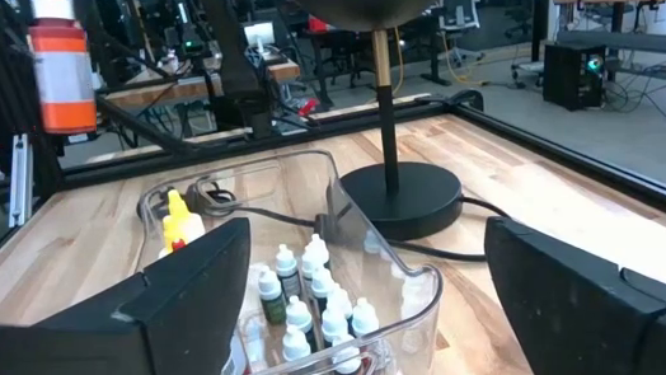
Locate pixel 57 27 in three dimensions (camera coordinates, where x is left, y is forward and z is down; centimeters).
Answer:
(20.1, 30.0, -11.7)

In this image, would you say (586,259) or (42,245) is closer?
(586,259)

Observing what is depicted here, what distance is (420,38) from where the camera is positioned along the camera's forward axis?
12.673 ft

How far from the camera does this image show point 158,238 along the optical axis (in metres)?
0.500

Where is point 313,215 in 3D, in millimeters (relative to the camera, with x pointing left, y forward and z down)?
(23, 492, 32)

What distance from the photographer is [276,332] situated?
327 millimetres

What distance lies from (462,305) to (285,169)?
0.380 metres

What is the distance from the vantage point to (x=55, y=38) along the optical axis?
300mm

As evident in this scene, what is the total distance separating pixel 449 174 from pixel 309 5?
0.246 metres

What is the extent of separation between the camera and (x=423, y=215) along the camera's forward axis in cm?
42.0

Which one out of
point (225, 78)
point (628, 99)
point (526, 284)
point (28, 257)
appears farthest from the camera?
point (628, 99)

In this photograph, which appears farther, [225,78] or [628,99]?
[628,99]

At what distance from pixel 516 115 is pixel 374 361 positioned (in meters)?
3.515

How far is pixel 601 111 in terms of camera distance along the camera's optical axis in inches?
123.47

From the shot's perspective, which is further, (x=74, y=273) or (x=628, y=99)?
(x=628, y=99)

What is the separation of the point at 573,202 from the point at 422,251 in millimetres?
187

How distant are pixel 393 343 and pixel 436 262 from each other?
0.201 meters

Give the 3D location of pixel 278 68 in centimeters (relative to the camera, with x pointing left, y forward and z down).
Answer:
(13.9, 105.9, -30.9)

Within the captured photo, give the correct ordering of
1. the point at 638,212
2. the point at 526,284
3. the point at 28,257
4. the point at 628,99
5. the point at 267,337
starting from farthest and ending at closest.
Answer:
the point at 628,99 → the point at 28,257 → the point at 638,212 → the point at 267,337 → the point at 526,284

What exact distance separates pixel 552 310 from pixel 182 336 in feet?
0.232

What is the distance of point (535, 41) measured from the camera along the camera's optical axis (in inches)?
150.87

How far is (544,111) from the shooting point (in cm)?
331.5

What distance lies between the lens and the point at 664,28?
3.036 metres
